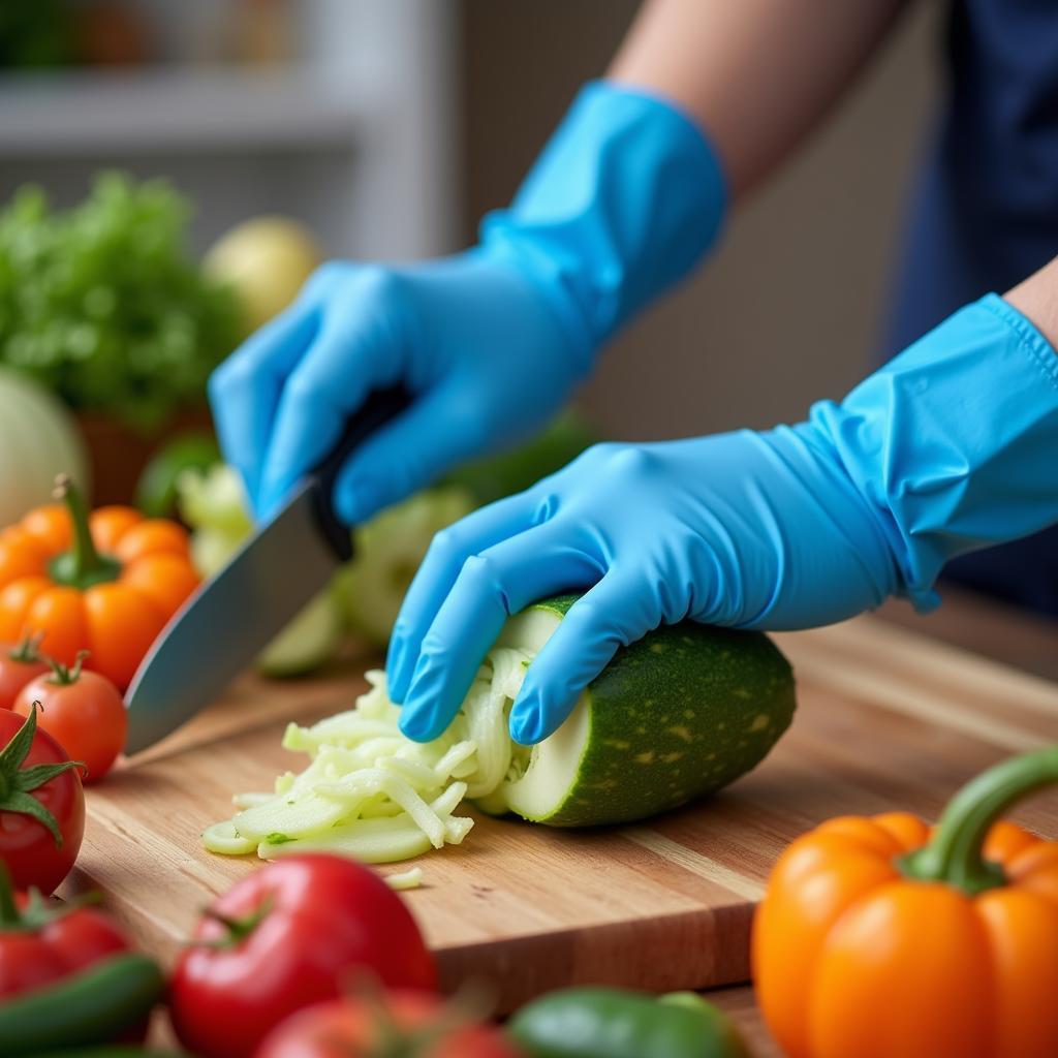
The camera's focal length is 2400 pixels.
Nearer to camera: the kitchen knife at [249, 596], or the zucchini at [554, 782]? the zucchini
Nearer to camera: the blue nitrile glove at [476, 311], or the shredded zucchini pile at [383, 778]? the shredded zucchini pile
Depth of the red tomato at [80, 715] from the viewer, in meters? 0.778 meters
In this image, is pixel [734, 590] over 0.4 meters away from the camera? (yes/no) yes
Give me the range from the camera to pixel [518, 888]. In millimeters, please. 715 millimeters
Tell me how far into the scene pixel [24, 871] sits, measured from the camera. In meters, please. 0.678 meters
